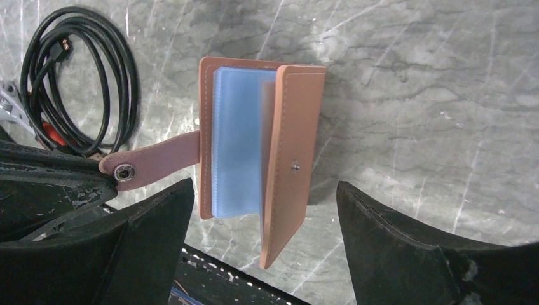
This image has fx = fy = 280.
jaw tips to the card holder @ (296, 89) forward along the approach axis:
30 mm.
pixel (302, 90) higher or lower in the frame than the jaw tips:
Higher.
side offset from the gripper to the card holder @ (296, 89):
Right by 16 mm.
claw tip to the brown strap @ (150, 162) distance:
59 mm.
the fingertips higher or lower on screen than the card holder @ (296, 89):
Lower.
